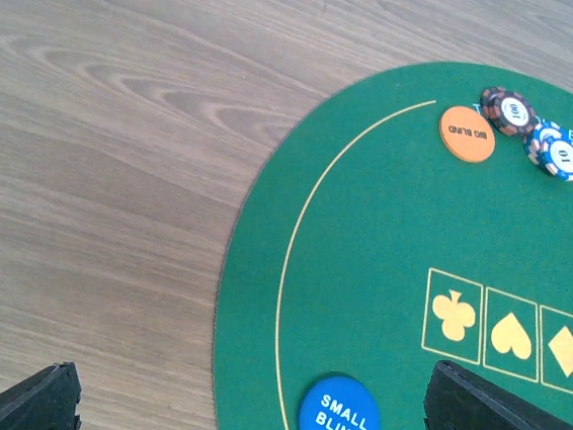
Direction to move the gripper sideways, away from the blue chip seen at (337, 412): left.
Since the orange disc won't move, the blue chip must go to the right in the image to meet it.
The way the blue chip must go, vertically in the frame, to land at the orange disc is up.
